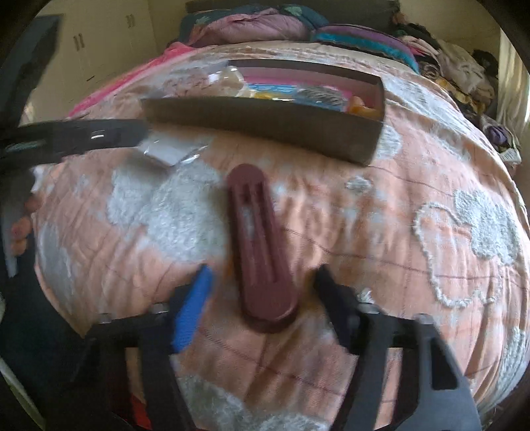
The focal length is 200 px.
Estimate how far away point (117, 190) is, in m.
0.163
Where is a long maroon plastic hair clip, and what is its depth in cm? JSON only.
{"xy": [260, 252], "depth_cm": 11.6}
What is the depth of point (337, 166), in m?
0.154
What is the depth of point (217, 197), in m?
0.149
